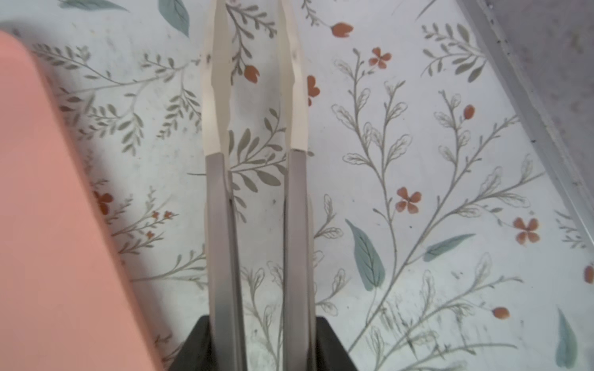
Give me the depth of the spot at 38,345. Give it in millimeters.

Roughly 120 millimeters

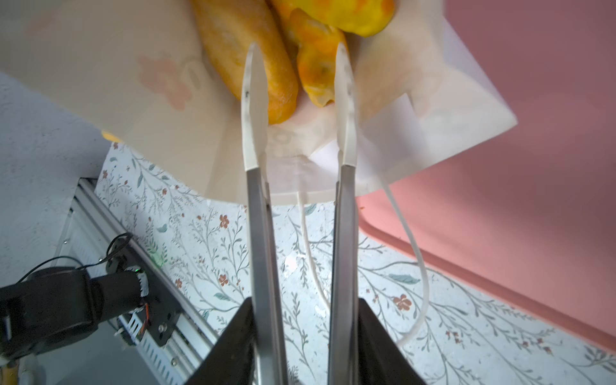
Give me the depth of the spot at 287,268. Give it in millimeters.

Roughly 269 millimeters

